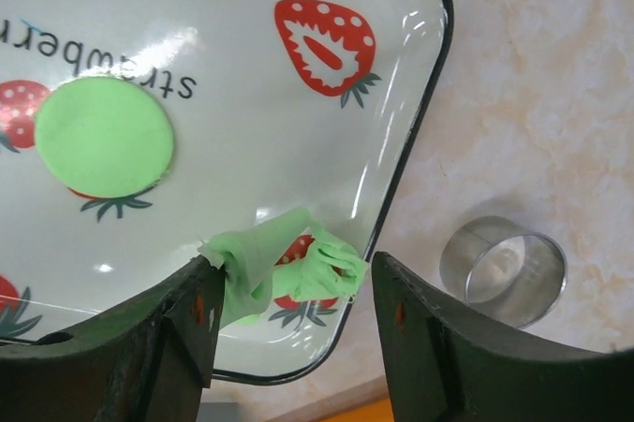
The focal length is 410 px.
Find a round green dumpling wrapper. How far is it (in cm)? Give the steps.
Pixel: (103, 125)
Edge pixels: (35, 137), (173, 137)
Apparent span = 173 - 35 = 138 px
Actual span ~ 6.7 cm
Distance = focal length * actual span / apparent span = 410 * 6.7 / 138 = 19.9 cm
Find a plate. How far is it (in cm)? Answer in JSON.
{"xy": [287, 66], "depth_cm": 21.9}
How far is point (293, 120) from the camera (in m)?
0.228
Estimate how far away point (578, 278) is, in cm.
30.4
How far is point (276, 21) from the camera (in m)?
0.212
